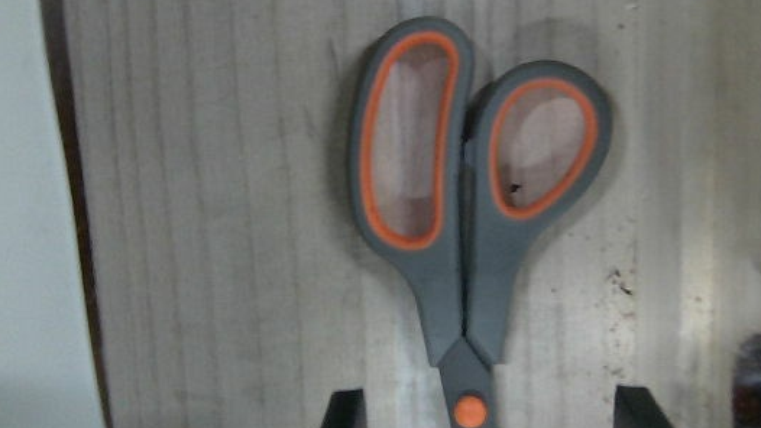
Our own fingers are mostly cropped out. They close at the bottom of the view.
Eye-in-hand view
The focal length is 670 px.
(1) how far do the fingers have to go forward to get to the scissors located at (466, 232)
Report lengths in centimeters. Format: JSON
Solution: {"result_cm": 5.2}
(2) how far sideways is the scissors located at (466, 232) from the tool tip
Report lengths in centimeters. Format: JSON Count right as positive.
Solution: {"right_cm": -0.3}
(3) which way in the cam pic up or down so the jaws face the scissors located at (466, 232)
Format: JSON
Solution: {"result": "up"}
